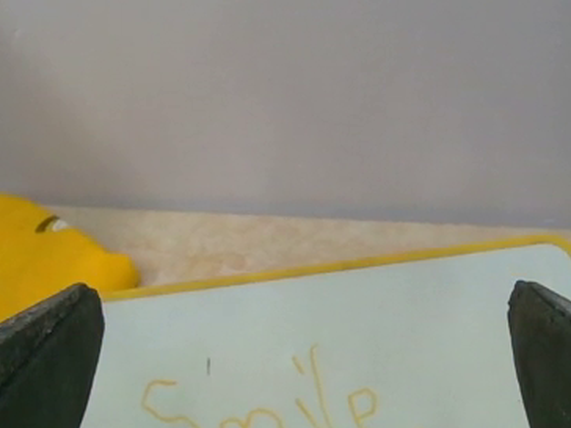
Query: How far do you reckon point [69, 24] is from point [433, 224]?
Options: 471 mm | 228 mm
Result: 471 mm
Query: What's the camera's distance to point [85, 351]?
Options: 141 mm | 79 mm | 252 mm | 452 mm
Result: 141 mm
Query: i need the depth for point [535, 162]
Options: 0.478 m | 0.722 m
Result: 0.722 m
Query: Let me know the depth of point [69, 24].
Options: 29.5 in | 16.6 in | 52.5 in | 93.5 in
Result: 29.5 in
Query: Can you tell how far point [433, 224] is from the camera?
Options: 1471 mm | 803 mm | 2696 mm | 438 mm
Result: 803 mm
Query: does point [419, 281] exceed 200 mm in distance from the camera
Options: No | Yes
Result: Yes
